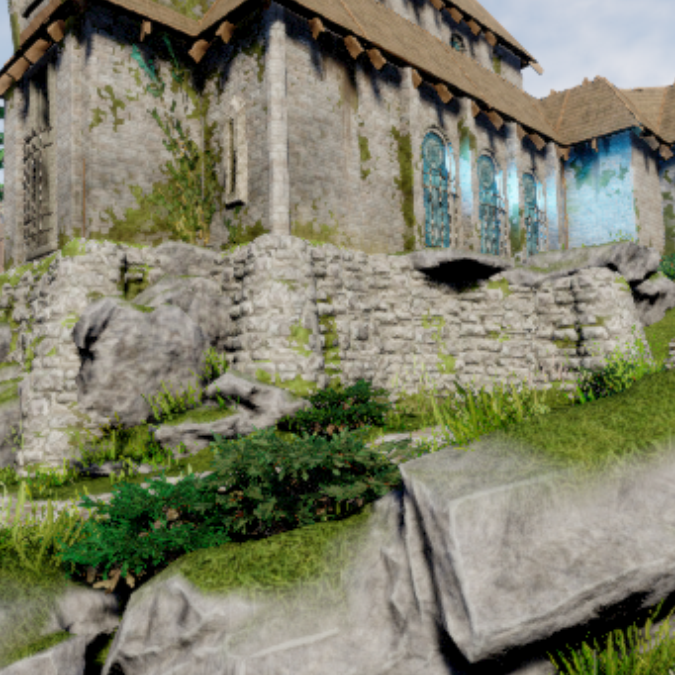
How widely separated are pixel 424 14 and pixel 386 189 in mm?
11094

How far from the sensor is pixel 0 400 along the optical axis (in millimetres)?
14247

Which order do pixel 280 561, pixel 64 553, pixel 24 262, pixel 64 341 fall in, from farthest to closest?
pixel 24 262, pixel 64 341, pixel 64 553, pixel 280 561

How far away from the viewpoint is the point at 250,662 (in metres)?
5.24

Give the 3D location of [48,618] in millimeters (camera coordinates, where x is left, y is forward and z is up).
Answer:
(2550, 5772, -2494)

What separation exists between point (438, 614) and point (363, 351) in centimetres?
1059

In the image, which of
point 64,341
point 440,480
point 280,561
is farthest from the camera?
point 64,341

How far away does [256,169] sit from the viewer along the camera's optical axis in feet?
51.3

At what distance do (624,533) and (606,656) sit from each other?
103cm

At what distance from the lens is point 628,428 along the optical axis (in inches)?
217

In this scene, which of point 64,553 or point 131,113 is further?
point 131,113

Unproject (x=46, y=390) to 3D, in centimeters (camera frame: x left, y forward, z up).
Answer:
(587, 1319, -108)

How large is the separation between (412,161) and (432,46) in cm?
610

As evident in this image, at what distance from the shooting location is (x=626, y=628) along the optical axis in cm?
524

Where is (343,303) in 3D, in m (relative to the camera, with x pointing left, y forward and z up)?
(-0.19, 15.49, 0.83)

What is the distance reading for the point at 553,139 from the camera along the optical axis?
24.4m

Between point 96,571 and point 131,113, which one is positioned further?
point 131,113

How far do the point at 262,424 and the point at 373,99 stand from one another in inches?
410

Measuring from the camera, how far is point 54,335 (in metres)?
13.6

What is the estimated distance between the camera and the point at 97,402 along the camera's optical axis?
13.1m

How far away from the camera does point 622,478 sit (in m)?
5.10

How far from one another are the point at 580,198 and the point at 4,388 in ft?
69.8
